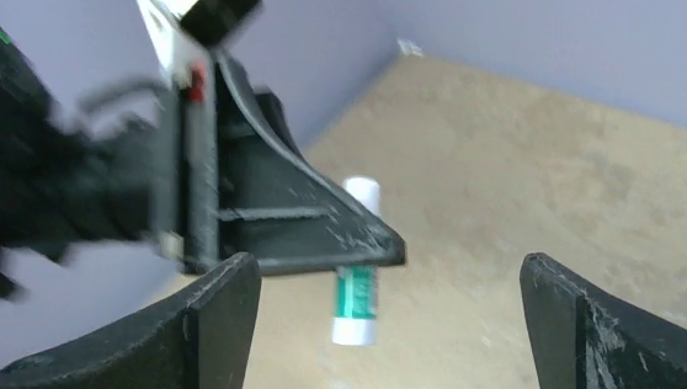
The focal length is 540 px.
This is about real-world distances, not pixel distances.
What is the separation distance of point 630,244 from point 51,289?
707 millimetres

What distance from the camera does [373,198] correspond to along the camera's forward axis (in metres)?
0.245

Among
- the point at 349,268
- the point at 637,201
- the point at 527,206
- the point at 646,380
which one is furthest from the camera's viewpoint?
the point at 527,206

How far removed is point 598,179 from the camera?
561 millimetres

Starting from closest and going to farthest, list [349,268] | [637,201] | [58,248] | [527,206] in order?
[349,268] → [58,248] → [637,201] → [527,206]

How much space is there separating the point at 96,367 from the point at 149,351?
0.015 meters

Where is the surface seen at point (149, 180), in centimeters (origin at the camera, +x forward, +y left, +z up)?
(24.9, 8.6, 0.6)

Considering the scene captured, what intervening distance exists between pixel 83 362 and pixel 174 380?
0.83 inches

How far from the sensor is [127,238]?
26.9 cm

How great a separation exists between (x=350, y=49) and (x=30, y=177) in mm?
658

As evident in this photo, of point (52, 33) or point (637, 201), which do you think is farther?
point (52, 33)

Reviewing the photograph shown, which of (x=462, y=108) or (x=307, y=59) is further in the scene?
(x=307, y=59)

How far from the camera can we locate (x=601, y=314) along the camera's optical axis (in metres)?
0.091

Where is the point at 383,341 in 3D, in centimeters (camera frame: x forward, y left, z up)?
(55.8, -4.3, -15.5)

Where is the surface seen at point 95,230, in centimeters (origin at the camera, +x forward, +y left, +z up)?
(26.7, 11.8, -1.8)

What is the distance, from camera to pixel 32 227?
0.889ft

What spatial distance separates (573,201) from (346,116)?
0.384 m

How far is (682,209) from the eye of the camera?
19.55 inches

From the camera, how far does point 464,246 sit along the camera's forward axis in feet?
1.922

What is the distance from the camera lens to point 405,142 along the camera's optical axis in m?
0.733

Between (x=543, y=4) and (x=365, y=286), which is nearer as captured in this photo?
(x=365, y=286)

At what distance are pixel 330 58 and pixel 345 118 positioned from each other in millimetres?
102

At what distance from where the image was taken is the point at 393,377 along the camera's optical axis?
0.529 m
